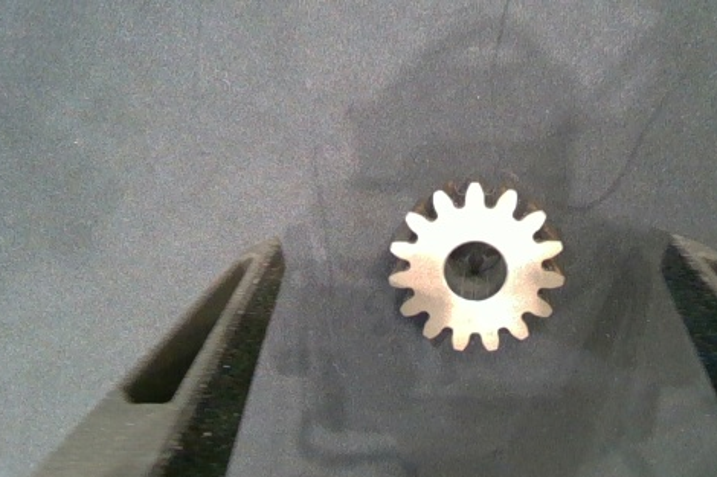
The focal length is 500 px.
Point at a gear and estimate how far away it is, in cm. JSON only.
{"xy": [476, 230], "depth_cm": 12.2}
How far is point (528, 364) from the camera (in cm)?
15.1
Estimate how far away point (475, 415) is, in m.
0.158
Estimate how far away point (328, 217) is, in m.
0.142
